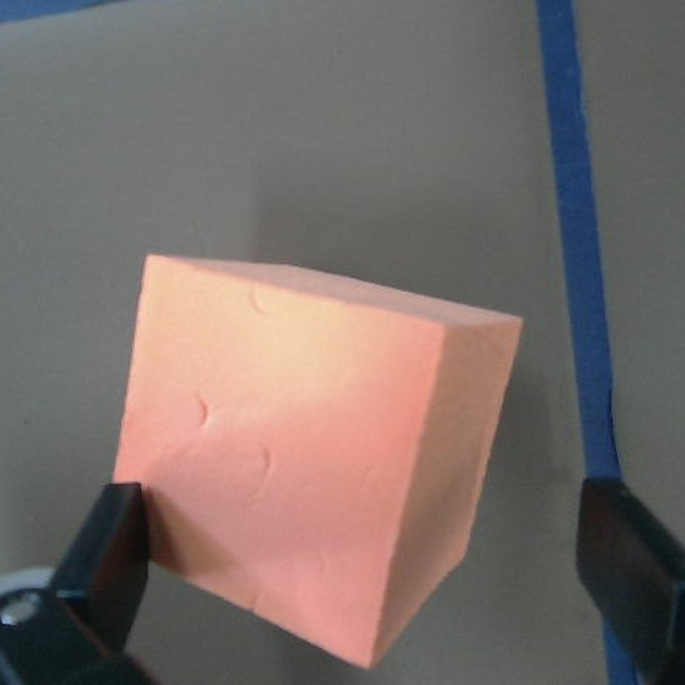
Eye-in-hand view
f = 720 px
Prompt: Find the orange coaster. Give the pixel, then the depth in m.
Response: Not found.

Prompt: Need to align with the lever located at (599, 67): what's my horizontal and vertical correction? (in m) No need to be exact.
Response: Lever not found.

